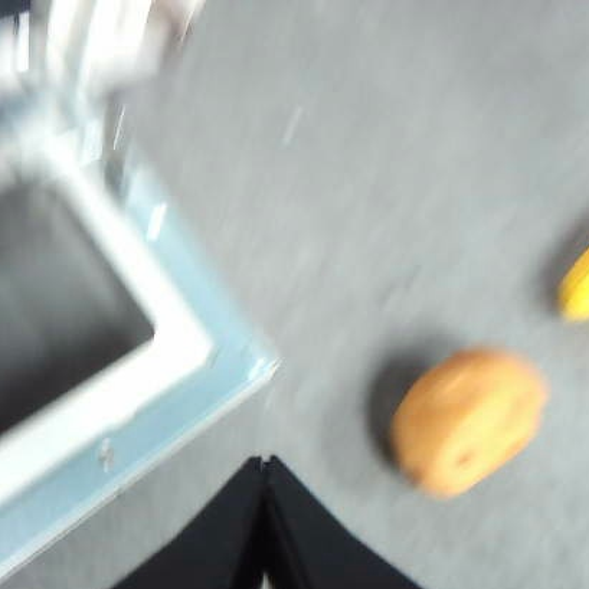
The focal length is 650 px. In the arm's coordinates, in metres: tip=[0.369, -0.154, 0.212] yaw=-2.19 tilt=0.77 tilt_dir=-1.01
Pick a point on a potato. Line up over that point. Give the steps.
Potato: pixel (468, 416)
Spot straight below the gripper: (116, 536)
Error right in the image ≈ 0.165 m
Error up in the image ≈ 0.058 m
Image right, in the arm's axes = (cos(yaw), sin(yaw)) = (cos(-2.19), sin(-2.19)) = (-0.580, -0.814)
Image up, in the arm's axes = (-sin(yaw), cos(yaw)) = (0.814, -0.580)
Move = error right × image right + error up × image up = 0.165 × (-0.580, -0.814) + 0.058 × (0.814, -0.580) = (-0.048, -0.168) m
Goal = tip + move = (0.369, -0.154) + (-0.048, -0.168) = (0.321, -0.322) m
Distance to move = √((-0.048)² + (-0.168)²) = 0.175 m
Already lined up (within 0.02 m)? 0.175 ≥ 0.02, so no
